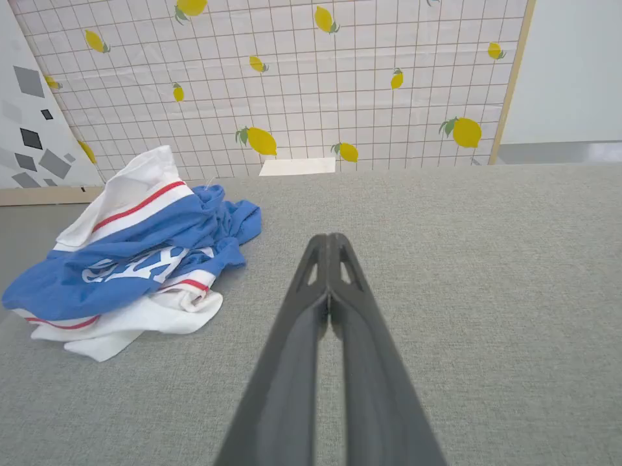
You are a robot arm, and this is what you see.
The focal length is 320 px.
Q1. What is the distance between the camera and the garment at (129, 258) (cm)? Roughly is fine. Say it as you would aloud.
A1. Twenty-six centimetres

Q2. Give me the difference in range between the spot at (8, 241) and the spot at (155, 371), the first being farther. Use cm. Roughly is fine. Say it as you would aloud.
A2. Eighty-one centimetres

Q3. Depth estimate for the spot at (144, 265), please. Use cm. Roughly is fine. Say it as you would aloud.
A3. Twenty-five centimetres

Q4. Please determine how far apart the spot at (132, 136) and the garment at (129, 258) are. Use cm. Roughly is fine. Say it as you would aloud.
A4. Eighty-six centimetres

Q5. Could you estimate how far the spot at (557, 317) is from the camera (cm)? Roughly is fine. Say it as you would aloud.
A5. Twenty-two centimetres

